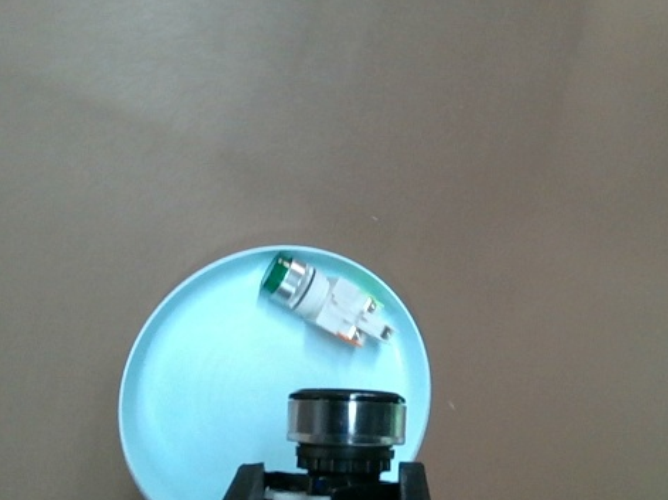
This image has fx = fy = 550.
What's the depth of the spot at pixel (667, 357) in this frame?
16.6 inches
Could you estimate how much farther the spot at pixel (505, 122) is from the camera than the spot at pixel (224, 133)?
2.0 inches
The spot at pixel (661, 238) is how far from the camera?
16.5 inches
What distance is the spot at pixel (484, 38) from the camera at?
14.7 inches
In this picture, how far from the camera is the spot at pixel (382, 61)?
13.9 inches
